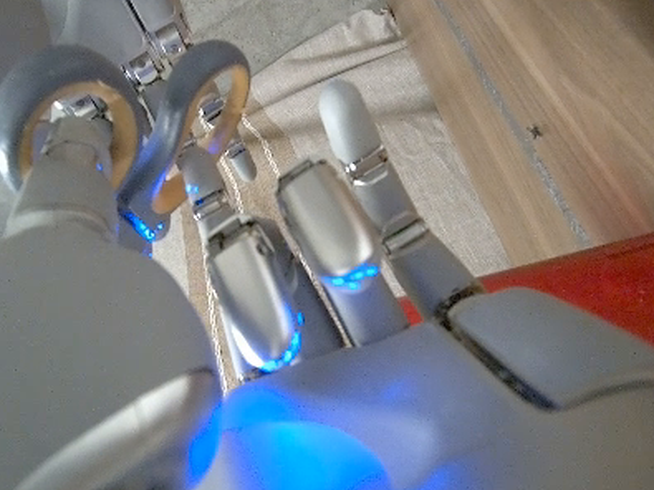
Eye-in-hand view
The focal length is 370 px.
<question>Which one is deeper in the image, the surface at (515, 254) or the surface at (603, 85)? Tell me briefly.</question>
<answer>The surface at (515, 254).</answer>
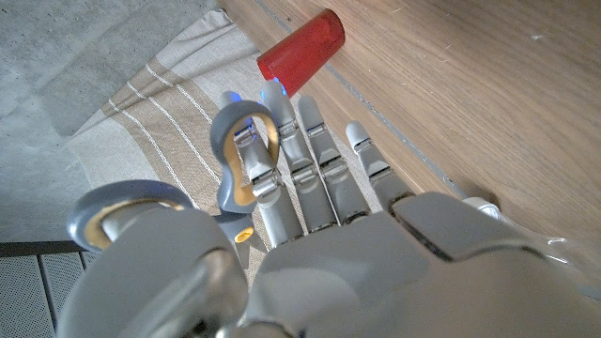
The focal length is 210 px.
<question>Which one is deeper in the image, the red cup @ (302, 44) or the surface at (347, 66)? Tell me briefly.</question>
<answer>The surface at (347, 66).</answer>
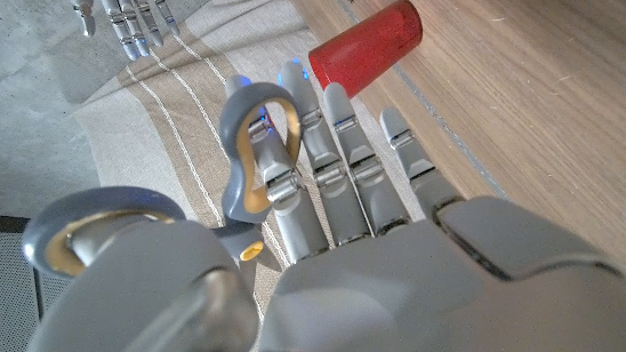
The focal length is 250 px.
<question>Which one is deeper in the image, the surface at (462, 110) or the surface at (544, 175)? Tell me briefly.</question>
<answer>The surface at (462, 110).</answer>
